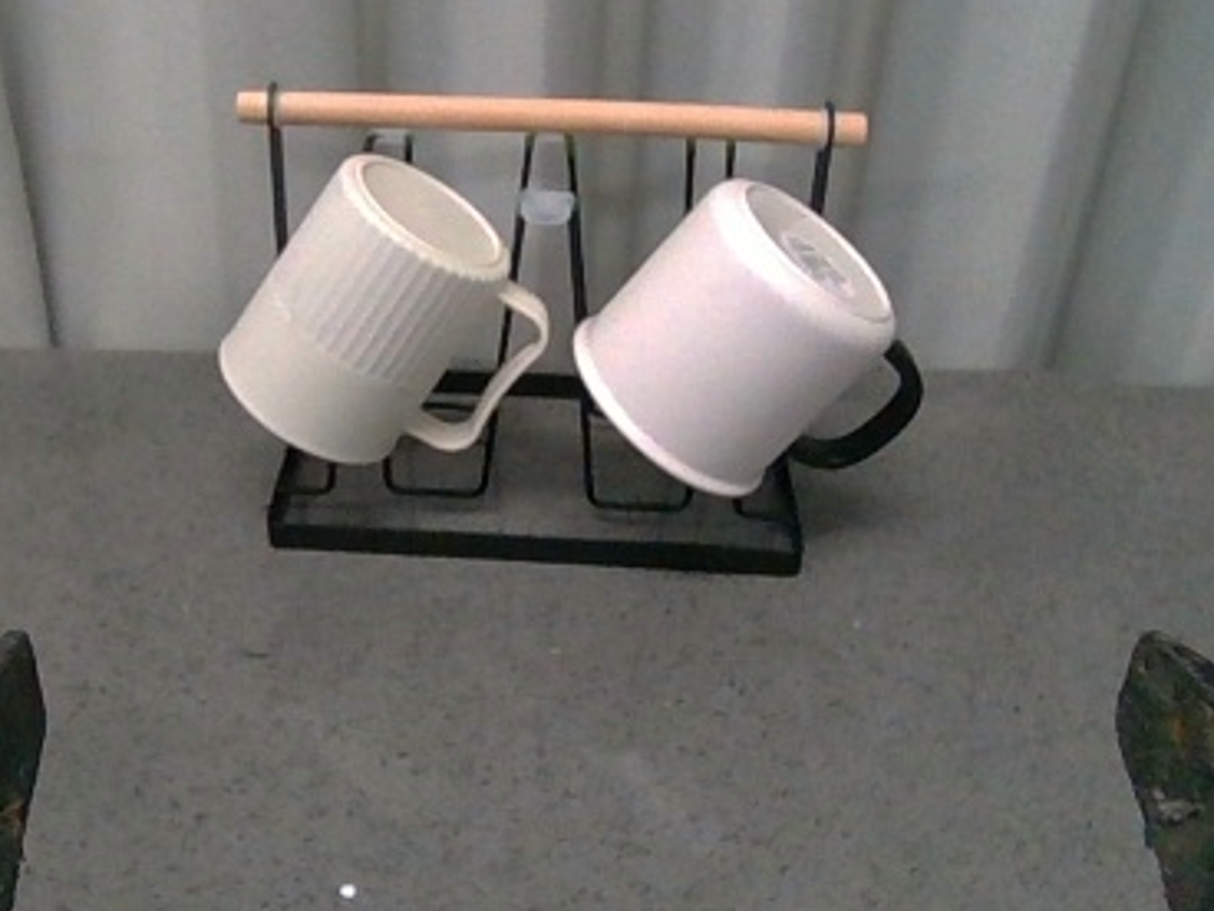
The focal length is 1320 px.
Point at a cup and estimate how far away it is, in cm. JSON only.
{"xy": [390, 275], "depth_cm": 48.6}
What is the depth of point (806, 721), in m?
0.48
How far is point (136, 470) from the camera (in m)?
0.62
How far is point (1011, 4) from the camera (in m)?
0.62
